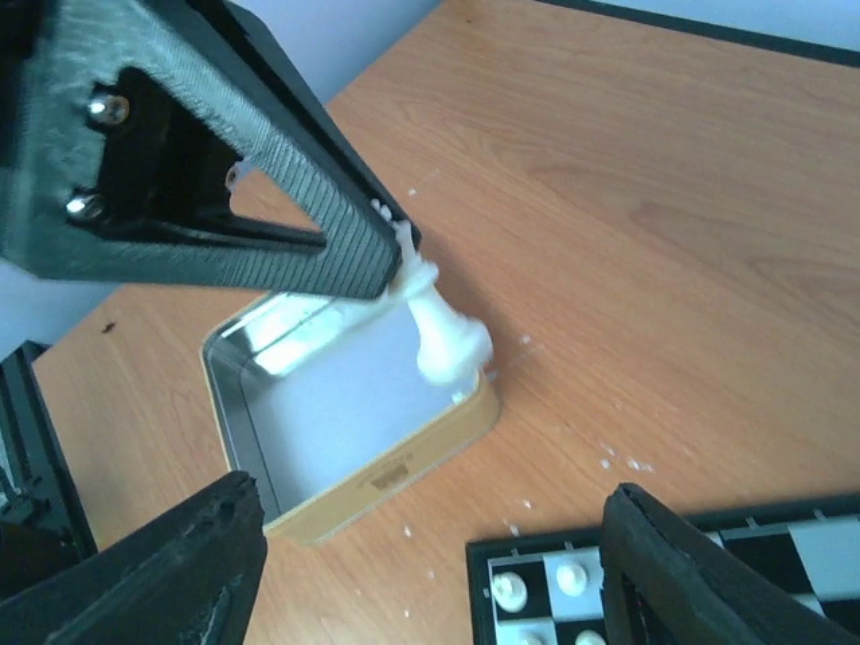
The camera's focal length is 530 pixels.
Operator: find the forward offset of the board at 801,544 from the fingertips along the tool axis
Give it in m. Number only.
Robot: 0.114
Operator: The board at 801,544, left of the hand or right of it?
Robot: right
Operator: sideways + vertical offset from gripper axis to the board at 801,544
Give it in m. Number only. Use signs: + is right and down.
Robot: (0.186, 0.151)
